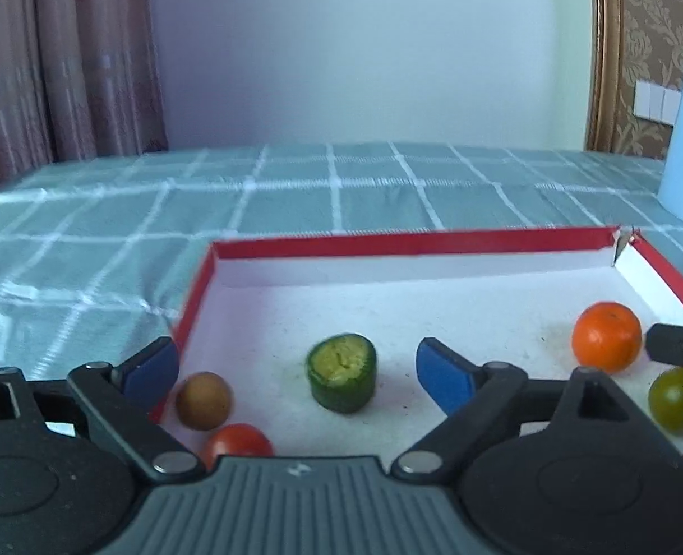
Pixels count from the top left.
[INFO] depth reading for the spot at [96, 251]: 0.31 m
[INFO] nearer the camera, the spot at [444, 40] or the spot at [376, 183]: the spot at [376, 183]
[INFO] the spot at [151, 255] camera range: 0.31 m
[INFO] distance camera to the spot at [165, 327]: 0.24 m
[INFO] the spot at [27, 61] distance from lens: 0.62 m
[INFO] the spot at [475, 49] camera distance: 0.91 m
